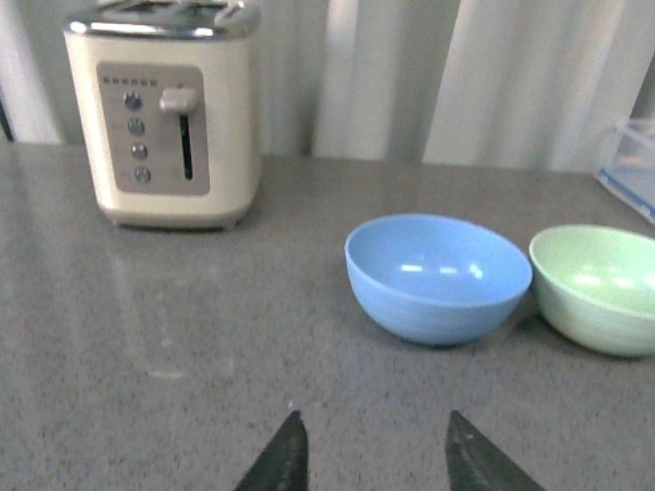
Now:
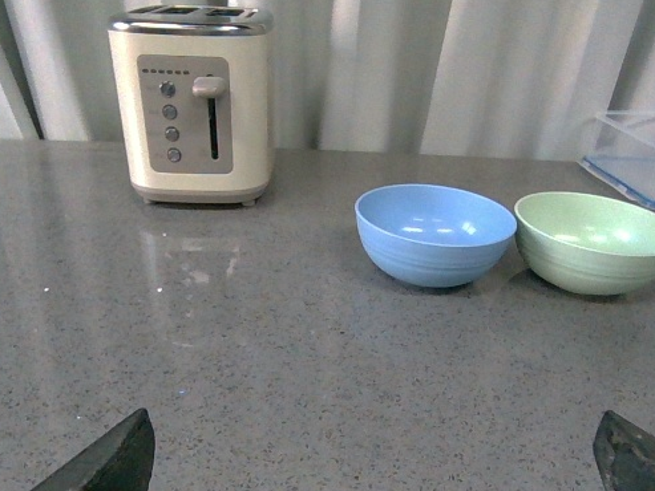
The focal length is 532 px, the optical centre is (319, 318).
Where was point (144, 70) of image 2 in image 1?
[105, 80]
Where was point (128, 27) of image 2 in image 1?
[86, 30]
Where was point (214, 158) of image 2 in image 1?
[188, 178]
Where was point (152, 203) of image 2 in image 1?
[120, 226]
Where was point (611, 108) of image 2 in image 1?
[634, 115]
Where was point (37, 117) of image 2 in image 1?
[5, 115]
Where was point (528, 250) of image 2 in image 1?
[543, 298]
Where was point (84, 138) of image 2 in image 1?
[56, 141]
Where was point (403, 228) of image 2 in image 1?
[400, 267]
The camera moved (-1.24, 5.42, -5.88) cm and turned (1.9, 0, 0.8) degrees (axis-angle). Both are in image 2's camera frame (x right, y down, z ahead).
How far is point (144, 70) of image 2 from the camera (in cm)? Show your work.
In image 1: (105, 80)
Lens distortion: small
With the camera's turn undone = (105, 80) rotated by (-1.9, 0, -0.8) degrees = (105, 104)
Disparity in x = 105 - 144 = -39 px
Pixels from centre = 105 - 319 = -214 px
Depth = (focal length · move right - pixels from centre · move ahead) / disparity = (532 · (-1.24) - (-214) · (-5.88)) / (-39) = (-659.68 - 1258.32) / (-39) = -1918 / (-39) = 49.2 cm
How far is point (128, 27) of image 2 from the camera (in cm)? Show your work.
In image 1: (86, 30)
Lens distortion: small
With the camera's turn undone = (86, 30) rotated by (-1.9, 0, -0.8) degrees = (86, 56)
Disparity in x = 86 - 128 = -42 px
Pixels from centre = 86 - 319 = -233 px
Depth = (focal length · move right - pixels from centre · move ahead) / disparity = (532 · (-1.24) - (-233) · (-5.88)) / (-42) = (-659.68 - 1370.04) / (-42) = -2029.72 / (-42) = 48.3 cm
